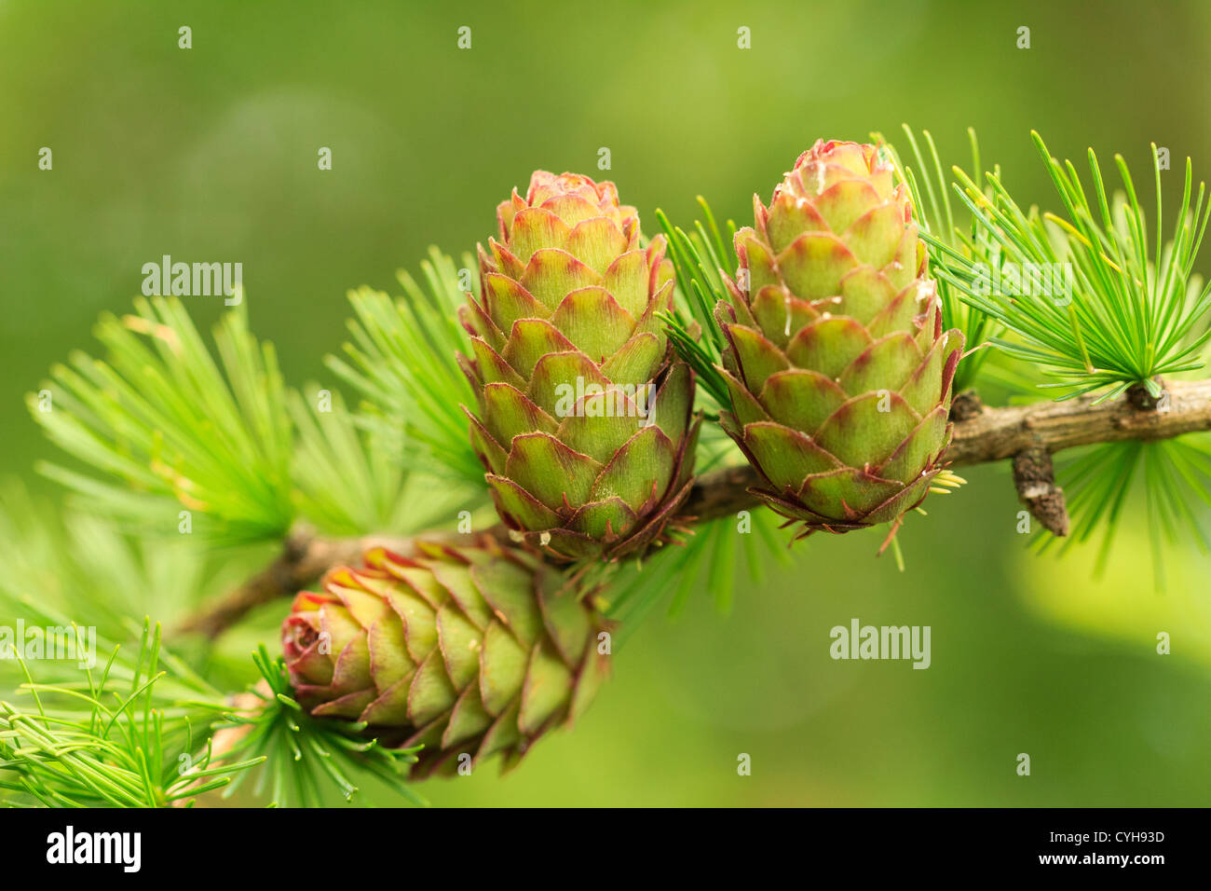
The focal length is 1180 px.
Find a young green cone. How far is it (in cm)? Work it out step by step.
Position in the image: (839, 345)
Endpoints: (828, 144), (847, 530)
Apparent span = sqrt((847 - 828)**2 + (530 - 144)**2) = 386 px
Actual span ~ 3.1 cm
Distance from the camera = focal length * actual span / apparent span = 1180 * 3.1 / 386 = 9.5 cm
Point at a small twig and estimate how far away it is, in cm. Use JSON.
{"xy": [1040, 488], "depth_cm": 11.0}
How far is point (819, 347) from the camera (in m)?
0.092
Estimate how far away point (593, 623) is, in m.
0.119
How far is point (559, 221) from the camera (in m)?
0.099
